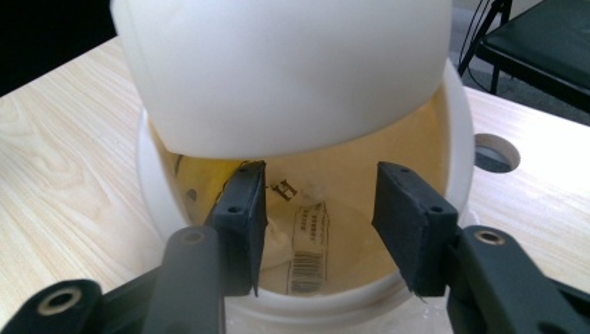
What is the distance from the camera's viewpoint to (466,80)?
3.989 ft

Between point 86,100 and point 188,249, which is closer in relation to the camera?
point 188,249

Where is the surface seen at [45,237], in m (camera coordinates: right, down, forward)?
(-0.226, 0.063, 0.272)

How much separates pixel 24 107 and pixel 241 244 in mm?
477

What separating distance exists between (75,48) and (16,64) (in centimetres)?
9.9

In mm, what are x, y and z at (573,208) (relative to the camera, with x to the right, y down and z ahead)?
(232, 33, 248)

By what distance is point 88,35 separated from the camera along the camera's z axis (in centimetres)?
58.9

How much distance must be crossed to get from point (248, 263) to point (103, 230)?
256 millimetres

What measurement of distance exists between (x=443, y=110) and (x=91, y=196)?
0.321 m

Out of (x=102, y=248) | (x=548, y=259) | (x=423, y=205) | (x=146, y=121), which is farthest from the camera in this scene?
(x=102, y=248)

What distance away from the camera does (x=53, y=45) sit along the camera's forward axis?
0.562m

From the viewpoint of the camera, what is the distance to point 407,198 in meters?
0.081

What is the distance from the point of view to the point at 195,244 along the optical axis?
67mm

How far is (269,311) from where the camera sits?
8.6 centimetres

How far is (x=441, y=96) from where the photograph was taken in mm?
102

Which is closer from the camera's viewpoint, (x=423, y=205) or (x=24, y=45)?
(x=423, y=205)

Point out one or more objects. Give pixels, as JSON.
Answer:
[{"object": "printed label", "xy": [309, 247]}]

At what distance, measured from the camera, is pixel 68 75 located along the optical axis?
43.2 cm
